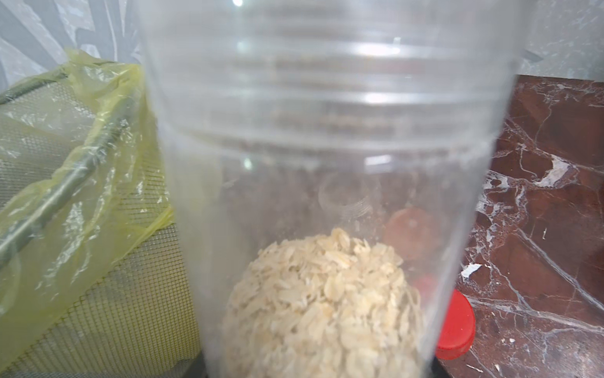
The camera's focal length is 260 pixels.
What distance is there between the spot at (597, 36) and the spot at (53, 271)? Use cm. ~76.0 cm
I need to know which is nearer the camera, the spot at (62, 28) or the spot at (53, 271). The spot at (53, 271)
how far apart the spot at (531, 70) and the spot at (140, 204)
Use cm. ~70.7 cm
